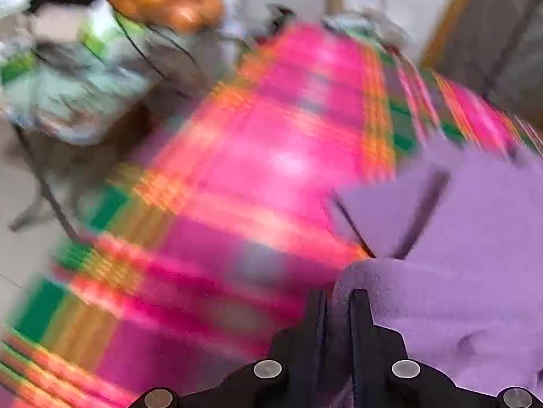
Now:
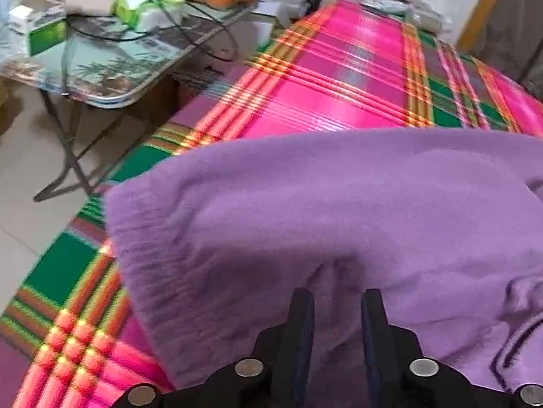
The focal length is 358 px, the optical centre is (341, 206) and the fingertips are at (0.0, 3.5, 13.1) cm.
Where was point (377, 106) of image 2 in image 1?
[338, 136]
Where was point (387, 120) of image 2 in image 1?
[348, 149]
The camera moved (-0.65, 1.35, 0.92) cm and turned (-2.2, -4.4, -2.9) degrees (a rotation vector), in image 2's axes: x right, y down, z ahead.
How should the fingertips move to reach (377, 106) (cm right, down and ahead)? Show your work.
In image 1: (338, 136)
Lens distortion: too large to triangulate
Estimated depth ≈ 31.5 cm
Right of the camera ≈ 3.3 cm
Down from the camera ≈ -9.1 cm
Offset = (right, down, depth) − fingertips = (3.3, -9.1, 31.5) − (0.0, 3.5, 13.1) = (3.3, -12.6, 18.4) cm
Would closing now pinch that exact spot? no
